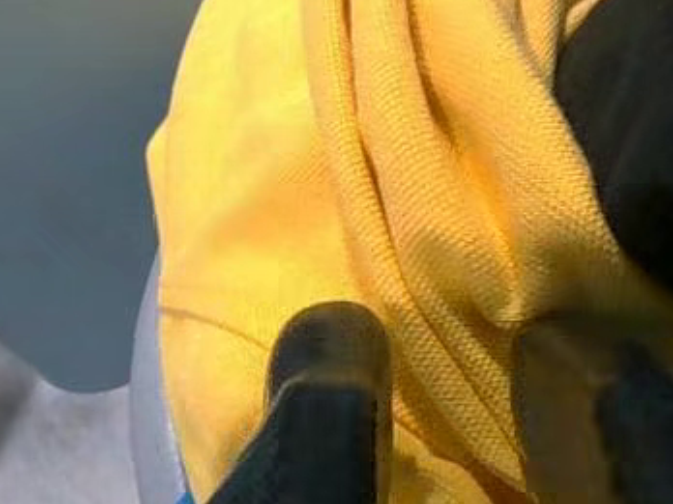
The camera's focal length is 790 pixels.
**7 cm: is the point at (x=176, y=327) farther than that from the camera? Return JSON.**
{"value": true}

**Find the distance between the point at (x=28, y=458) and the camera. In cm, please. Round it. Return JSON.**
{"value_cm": 86}

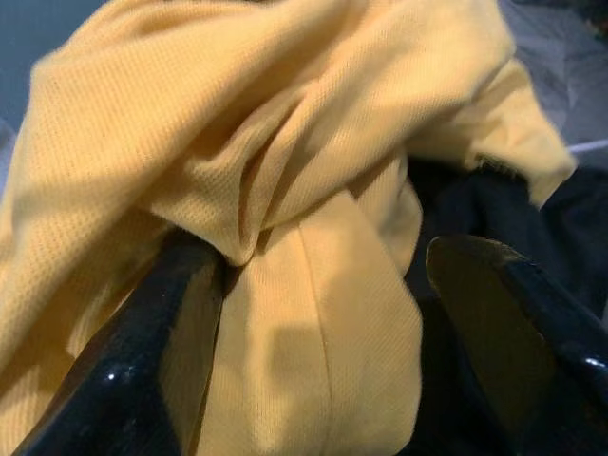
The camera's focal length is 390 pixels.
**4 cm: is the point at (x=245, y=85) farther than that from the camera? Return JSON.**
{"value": true}

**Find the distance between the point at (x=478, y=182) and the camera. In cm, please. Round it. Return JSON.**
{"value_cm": 16}

